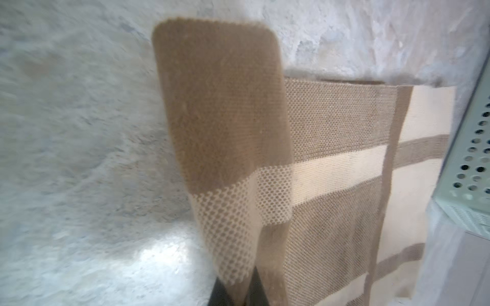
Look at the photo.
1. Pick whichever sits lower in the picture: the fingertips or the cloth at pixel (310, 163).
In the picture, the fingertips appear lower than the cloth at pixel (310, 163).
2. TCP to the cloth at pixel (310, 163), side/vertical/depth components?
Move the gripper 57 mm right, 22 mm up and 60 mm forward.
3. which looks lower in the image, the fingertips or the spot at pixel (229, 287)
In the image, the spot at pixel (229, 287) appears lower than the fingertips.
